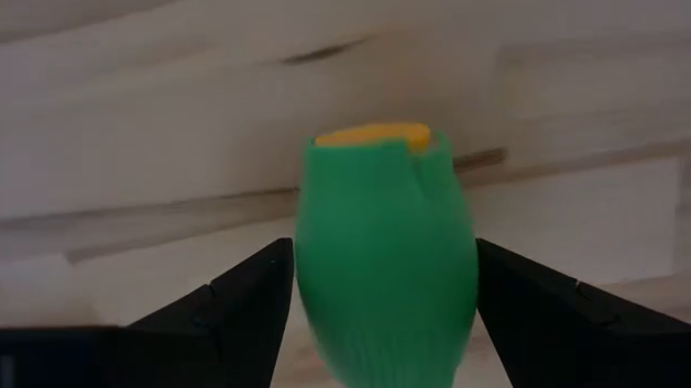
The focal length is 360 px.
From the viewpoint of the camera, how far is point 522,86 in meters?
0.104

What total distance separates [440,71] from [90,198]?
12.1cm

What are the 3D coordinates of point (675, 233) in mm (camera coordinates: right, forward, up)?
(110, 116, -13)

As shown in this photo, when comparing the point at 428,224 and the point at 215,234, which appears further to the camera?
the point at 215,234

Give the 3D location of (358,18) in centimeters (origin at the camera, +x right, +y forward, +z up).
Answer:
(0.4, 10.1, 5.0)

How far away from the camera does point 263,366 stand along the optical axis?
80mm

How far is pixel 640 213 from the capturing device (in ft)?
0.376

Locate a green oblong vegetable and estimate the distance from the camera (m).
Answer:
(385, 259), 0.082 m

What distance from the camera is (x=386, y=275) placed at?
83mm

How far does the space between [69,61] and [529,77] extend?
137 mm

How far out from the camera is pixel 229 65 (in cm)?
10.6

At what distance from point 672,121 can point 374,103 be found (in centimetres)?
9.0

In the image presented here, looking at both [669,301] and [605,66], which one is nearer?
[605,66]

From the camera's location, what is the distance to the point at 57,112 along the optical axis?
112 mm

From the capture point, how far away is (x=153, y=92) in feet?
0.358

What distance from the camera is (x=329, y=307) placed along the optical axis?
0.087 m

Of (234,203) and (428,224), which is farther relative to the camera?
(234,203)

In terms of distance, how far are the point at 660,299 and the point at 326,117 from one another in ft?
0.439
